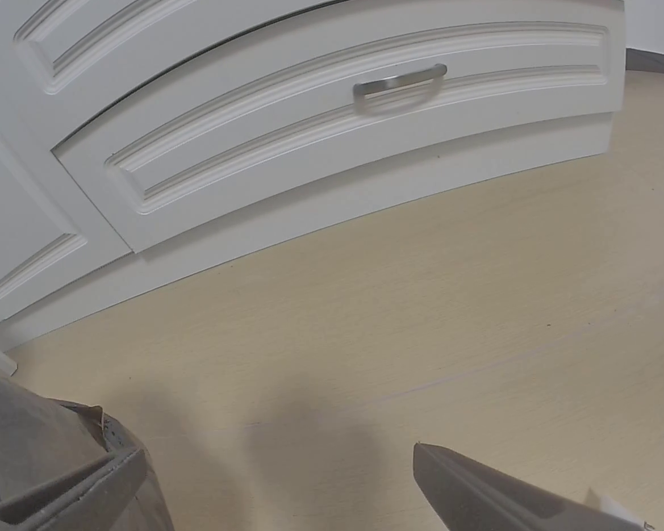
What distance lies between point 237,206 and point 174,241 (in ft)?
0.364

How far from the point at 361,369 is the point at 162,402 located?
0.743 ft

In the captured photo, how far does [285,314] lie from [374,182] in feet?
0.684

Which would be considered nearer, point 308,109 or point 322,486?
point 322,486

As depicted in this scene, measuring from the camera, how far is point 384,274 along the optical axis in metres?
0.341

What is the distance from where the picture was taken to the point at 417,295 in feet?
1.016

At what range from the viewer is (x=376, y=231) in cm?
39.9

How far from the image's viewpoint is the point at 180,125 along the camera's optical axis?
0.939 feet

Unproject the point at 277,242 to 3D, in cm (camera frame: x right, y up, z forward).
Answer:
(-7.8, 3.4, 42.7)

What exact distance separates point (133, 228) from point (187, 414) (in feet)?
0.849

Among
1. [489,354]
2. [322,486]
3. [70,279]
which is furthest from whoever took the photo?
[70,279]

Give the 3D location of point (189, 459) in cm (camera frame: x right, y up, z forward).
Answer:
(-13.0, -18.5, 22.1)

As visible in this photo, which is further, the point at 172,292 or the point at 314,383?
the point at 172,292

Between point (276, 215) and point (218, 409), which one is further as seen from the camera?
point (276, 215)

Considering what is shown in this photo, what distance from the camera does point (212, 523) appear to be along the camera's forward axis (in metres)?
0.175

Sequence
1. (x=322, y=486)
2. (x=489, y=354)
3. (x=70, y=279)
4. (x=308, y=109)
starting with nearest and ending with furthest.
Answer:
(x=322, y=486), (x=489, y=354), (x=308, y=109), (x=70, y=279)

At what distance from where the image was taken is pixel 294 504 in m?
0.183

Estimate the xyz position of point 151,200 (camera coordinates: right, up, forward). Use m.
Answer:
(-0.226, 0.090, 0.330)

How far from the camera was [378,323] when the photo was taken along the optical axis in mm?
295

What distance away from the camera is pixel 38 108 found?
0.680 feet

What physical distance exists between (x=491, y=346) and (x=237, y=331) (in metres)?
0.268

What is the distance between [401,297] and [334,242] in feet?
0.430

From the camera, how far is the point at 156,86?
0.817 ft
